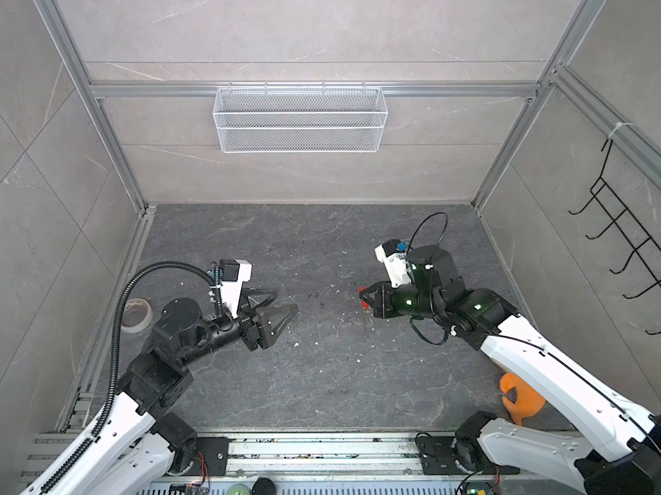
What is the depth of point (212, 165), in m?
1.131
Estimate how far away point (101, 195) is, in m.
1.023
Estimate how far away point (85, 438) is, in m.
0.457
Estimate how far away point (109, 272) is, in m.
1.077
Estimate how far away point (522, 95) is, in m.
0.950
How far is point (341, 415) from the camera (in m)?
0.808
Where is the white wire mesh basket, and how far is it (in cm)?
(345, 124), 89.7 cm
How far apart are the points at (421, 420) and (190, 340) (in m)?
0.589
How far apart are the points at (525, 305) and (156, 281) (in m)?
1.087
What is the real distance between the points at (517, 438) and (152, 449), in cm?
61.5
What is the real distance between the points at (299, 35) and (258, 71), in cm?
13.7
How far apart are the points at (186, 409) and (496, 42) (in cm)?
114.1
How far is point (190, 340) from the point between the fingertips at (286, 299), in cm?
19.2
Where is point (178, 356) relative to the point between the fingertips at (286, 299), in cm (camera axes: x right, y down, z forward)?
-15.4, 5.8, -13.3
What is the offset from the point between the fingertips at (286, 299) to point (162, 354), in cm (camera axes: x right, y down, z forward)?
-18.7, 6.3, -10.6
